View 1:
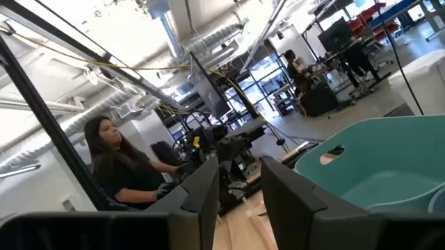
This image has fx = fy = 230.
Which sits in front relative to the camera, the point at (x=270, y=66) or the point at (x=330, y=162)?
The point at (x=330, y=162)

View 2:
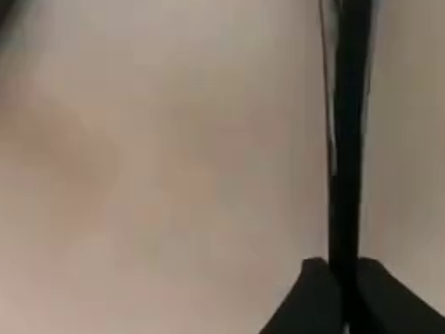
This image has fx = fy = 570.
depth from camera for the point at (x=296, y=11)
0.10 m

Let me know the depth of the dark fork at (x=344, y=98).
0.11 m

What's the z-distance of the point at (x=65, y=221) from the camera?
0.14 m

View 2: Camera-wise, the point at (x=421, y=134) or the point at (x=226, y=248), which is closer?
The point at (x=421, y=134)

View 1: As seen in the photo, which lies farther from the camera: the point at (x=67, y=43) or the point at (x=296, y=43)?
The point at (x=296, y=43)

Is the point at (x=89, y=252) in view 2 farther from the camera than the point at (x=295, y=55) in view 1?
No

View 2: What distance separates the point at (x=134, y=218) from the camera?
0.13 m

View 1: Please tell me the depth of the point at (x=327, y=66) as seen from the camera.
4.11 m

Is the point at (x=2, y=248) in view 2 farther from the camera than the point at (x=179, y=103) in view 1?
No

